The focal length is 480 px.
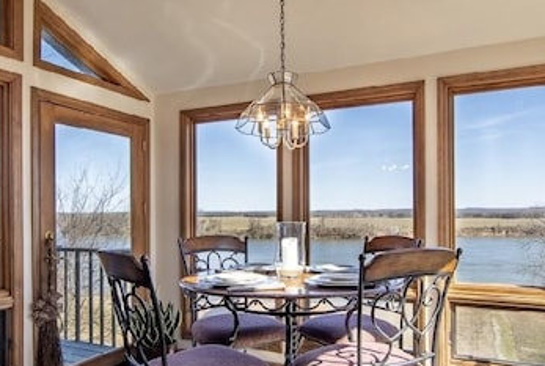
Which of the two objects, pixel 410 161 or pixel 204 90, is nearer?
pixel 410 161

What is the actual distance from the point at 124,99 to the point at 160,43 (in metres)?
0.63

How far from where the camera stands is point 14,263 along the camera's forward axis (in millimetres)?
3095

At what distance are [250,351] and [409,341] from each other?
51.0 inches

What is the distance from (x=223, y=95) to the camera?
13.1 ft

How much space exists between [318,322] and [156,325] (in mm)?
1224

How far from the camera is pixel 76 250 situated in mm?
3591

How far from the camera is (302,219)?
3699 mm

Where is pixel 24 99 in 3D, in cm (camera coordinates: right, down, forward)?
(-158, -53, 321)

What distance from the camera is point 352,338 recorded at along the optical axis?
8.28ft

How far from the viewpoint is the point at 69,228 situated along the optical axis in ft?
11.6

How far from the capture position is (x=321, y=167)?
3.66 m

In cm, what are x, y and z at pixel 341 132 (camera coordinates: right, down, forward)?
(53, -37, 361)

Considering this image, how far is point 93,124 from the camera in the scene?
3.73 m

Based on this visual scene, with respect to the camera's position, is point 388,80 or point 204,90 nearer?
point 388,80

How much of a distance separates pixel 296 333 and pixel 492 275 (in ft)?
4.61

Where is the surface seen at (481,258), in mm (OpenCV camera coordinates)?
(1371, 495, 3053)

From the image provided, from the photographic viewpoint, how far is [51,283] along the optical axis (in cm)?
329

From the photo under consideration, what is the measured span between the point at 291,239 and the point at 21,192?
71.9 inches

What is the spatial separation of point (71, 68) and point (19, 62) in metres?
0.46

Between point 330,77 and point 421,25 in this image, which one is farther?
point 330,77
